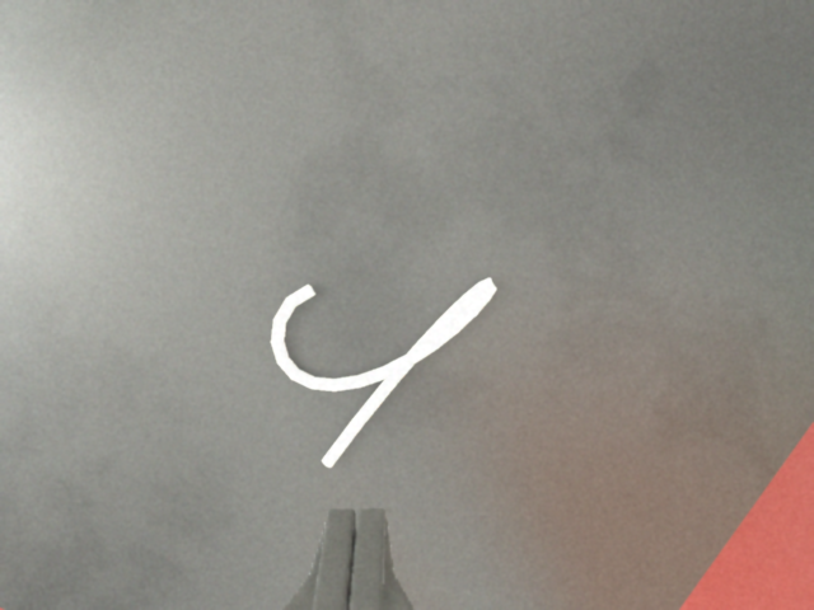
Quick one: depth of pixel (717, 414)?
Looks like 12.9 inches.

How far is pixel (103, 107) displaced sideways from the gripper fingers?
It's 5.2 inches left.

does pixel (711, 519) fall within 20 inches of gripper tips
yes

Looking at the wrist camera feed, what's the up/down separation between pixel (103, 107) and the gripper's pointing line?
3.4 inches up relative to the gripper axis.

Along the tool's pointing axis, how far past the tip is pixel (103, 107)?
Estimated 7.4 inches.

